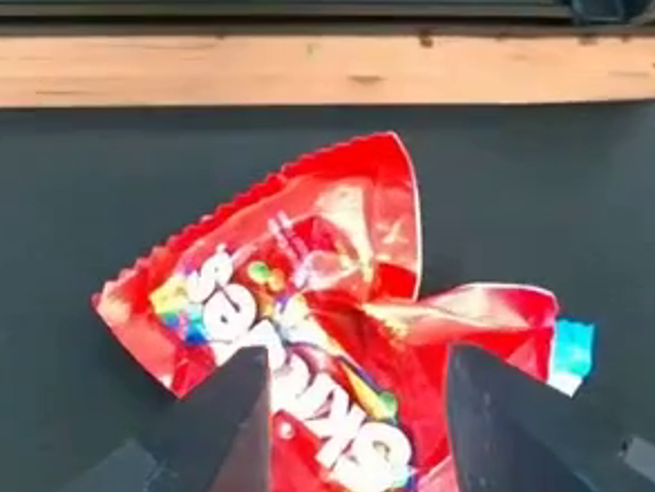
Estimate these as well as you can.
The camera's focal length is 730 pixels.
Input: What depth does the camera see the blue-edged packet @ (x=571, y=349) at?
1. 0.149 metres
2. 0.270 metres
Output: 1.
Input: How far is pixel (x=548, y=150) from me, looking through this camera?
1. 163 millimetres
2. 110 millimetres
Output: 1.
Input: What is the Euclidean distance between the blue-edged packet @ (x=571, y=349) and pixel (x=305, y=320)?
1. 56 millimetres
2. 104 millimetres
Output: 1.
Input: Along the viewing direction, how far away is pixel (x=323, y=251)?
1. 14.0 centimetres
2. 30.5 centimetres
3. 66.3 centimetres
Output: 1.
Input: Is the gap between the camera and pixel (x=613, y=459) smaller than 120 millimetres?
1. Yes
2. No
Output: 1.
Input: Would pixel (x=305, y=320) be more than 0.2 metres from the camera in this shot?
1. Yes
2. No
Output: 2.
